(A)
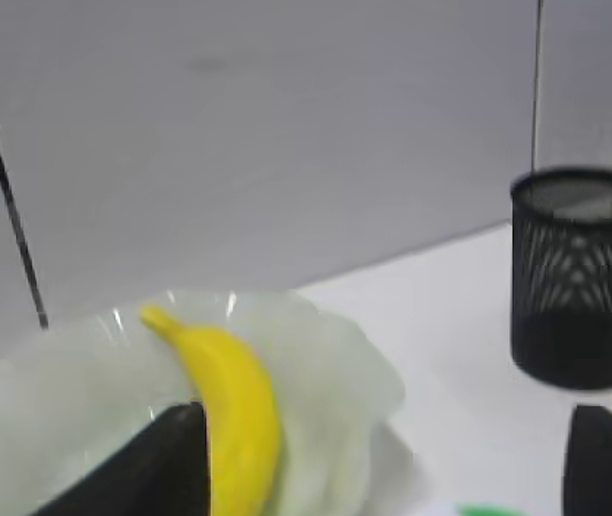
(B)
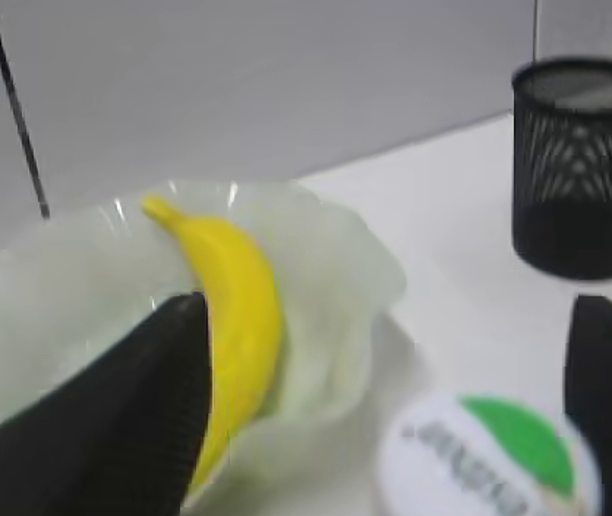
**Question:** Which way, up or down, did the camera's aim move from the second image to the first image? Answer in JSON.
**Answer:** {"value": "up"}

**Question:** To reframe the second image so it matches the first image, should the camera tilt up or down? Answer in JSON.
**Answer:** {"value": "up"}

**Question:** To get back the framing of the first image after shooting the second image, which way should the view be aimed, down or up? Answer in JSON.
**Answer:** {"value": "up"}

